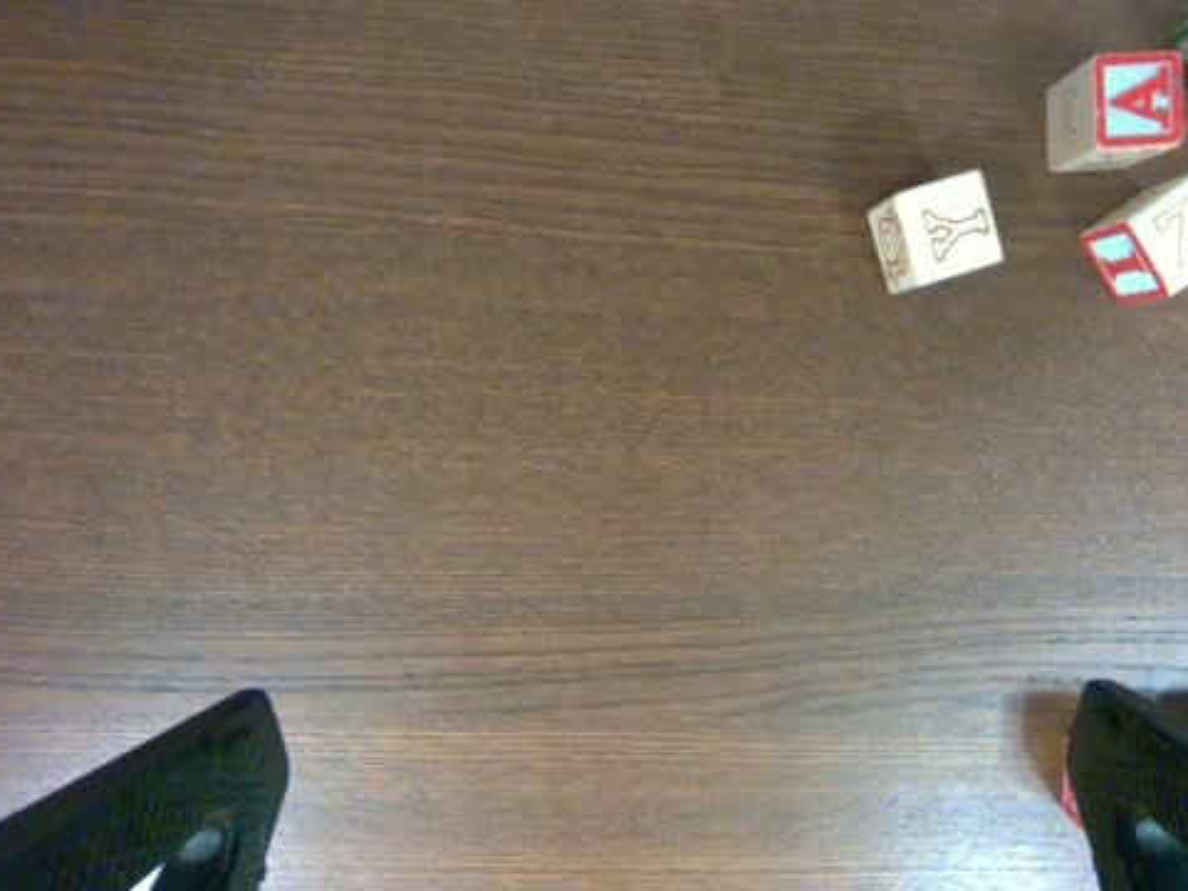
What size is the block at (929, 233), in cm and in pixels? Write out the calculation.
Physical span ≈ 3.7 cm
Edge pixels: (876, 249), (990, 215)
Apparent span = √((990 - 876)² + (249 - 215)²) = 119 px
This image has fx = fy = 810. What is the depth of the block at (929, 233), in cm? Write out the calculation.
Depth = focal length · physical span / apparent span = 810 · 3.7 / 119 = 25.2 cm
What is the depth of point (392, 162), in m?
0.274
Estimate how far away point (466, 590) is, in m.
0.286
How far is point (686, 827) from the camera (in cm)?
29.9
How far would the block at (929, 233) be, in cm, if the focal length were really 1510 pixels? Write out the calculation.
Depth = focal length · physical span / apparent span = 1510 · 3.7 / 119 = 46.9 cm
